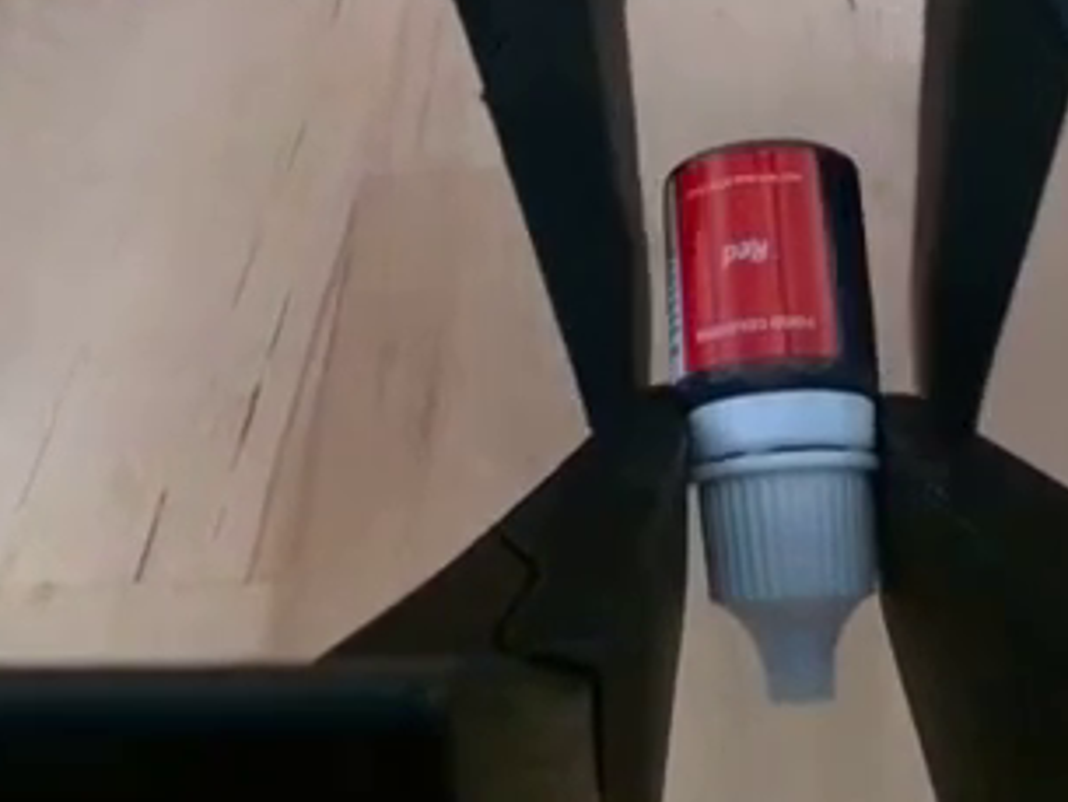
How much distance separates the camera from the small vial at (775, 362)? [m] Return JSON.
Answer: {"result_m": 0.098}
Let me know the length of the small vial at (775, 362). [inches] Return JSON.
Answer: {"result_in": 1.9}
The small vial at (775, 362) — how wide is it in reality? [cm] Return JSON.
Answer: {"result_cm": 1.6}
